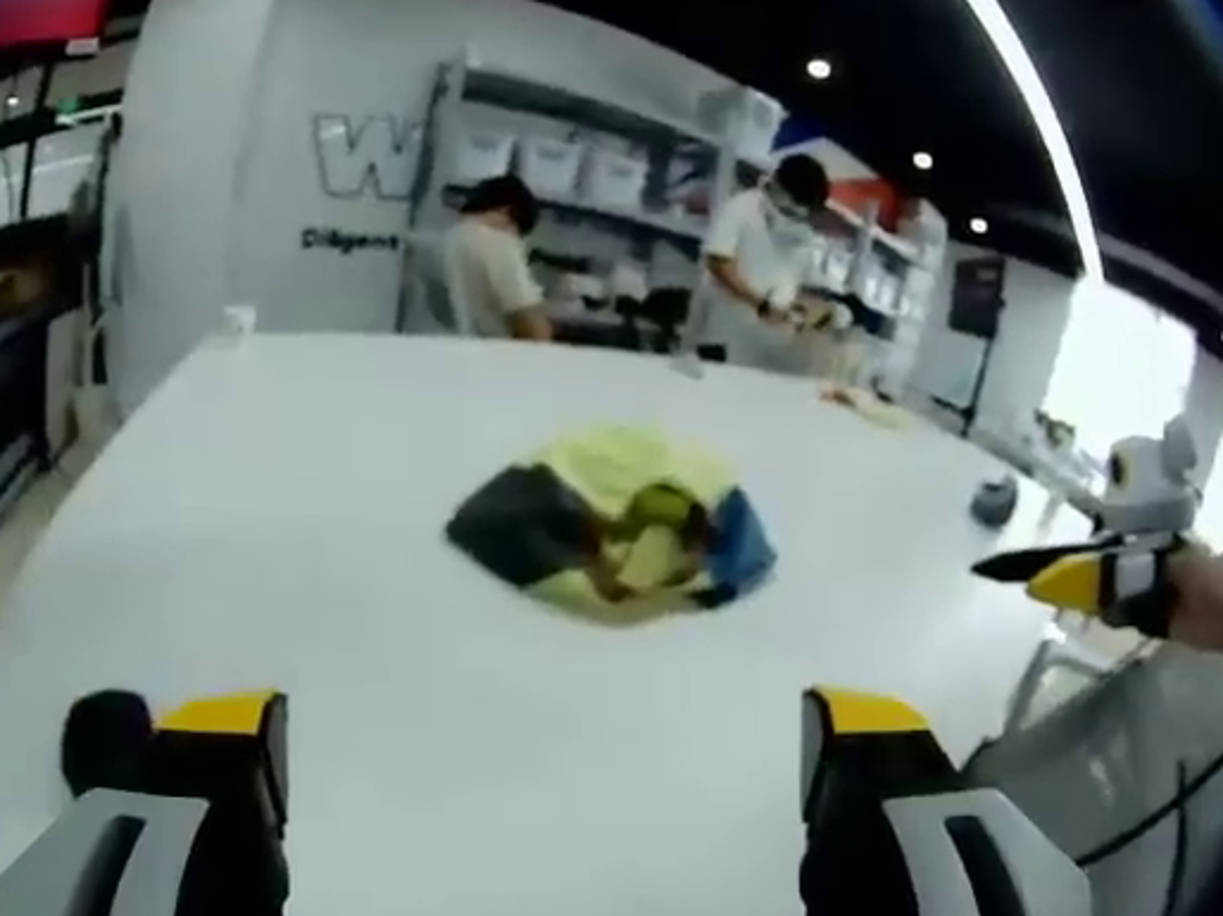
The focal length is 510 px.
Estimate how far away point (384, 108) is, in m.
2.096
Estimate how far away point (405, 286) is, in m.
2.602
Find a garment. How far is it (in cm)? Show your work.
Pixel: (488, 272)
Edge pixels: (453, 290), (527, 262)
Apparent size = √((527 - 453)² + (290 - 262)²) = 79 px
True size ≈ 22.4 cm
Distance from the camera = focal length · true size / apparent size = 510 · 22.4 / 79 = 144.6 cm
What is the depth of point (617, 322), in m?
2.489
